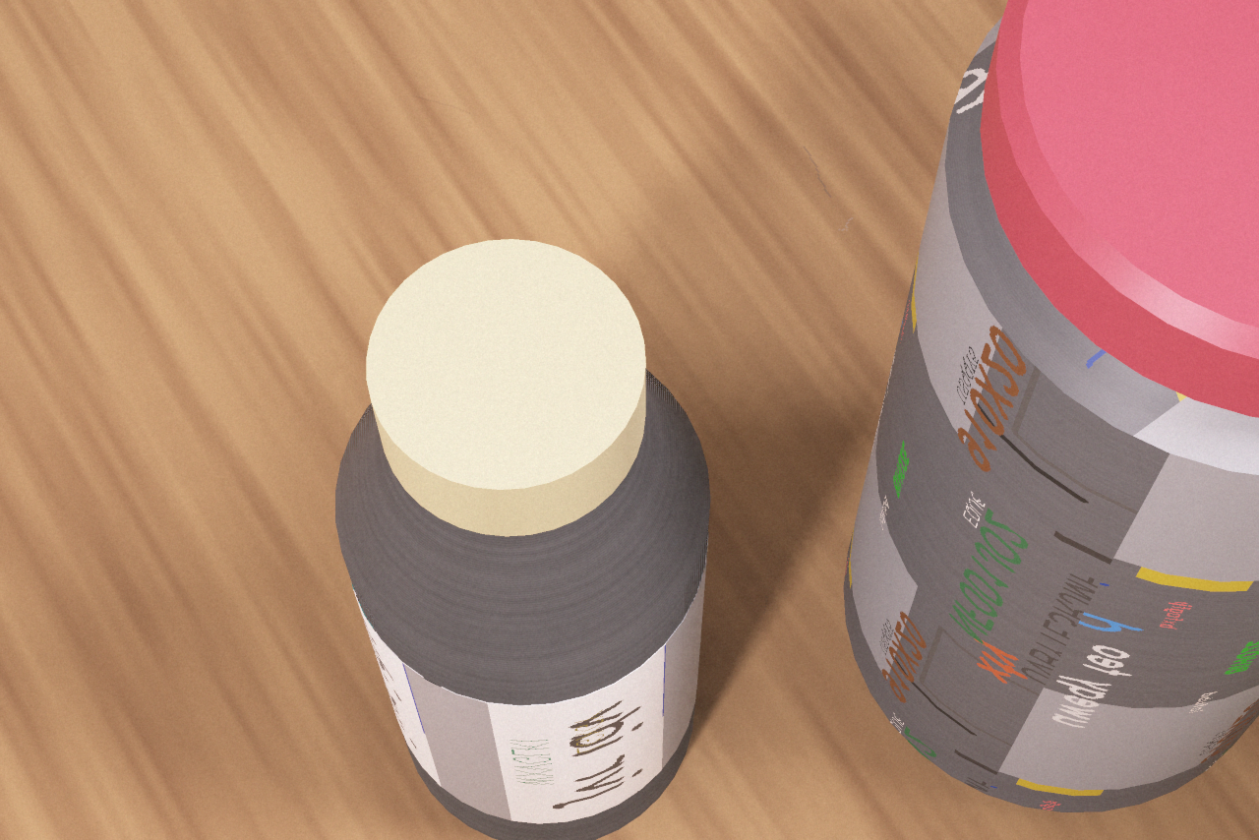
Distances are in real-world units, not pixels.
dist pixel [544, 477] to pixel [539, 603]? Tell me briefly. It comes to 2.6cm.
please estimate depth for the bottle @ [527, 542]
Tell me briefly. Around 24.2cm.
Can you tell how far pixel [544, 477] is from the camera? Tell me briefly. Somewhere near 22.8cm.
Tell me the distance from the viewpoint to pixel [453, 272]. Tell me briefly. 23.8cm.
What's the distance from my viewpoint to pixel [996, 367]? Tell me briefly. About 22.8cm.
